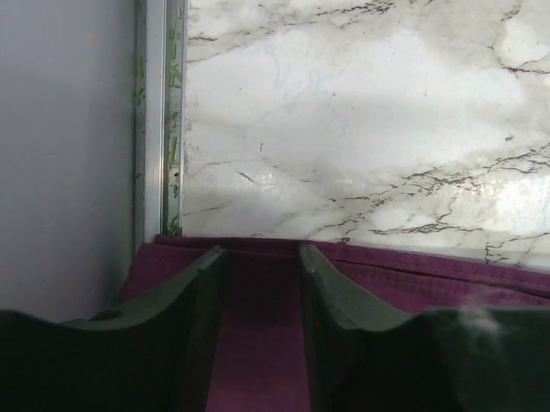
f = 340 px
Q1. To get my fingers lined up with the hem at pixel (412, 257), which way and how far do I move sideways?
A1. 6.6 centimeters to the right

